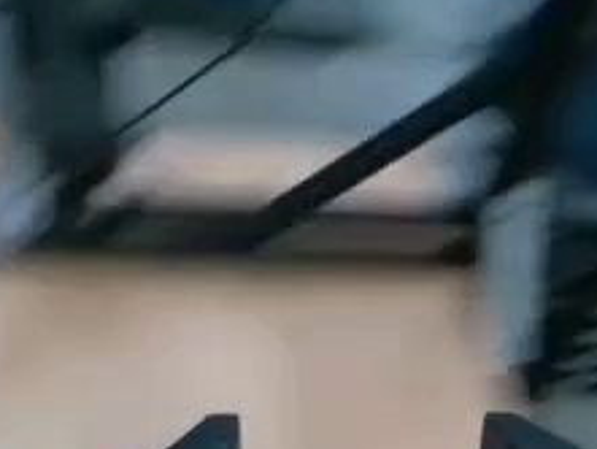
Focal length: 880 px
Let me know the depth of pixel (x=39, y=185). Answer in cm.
74.7
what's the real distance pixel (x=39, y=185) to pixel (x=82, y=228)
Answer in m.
0.053
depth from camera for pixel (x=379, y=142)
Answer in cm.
72.0
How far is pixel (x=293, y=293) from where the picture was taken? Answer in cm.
77.5
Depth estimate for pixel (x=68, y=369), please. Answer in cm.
67.6
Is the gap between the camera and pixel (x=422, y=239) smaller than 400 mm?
nope
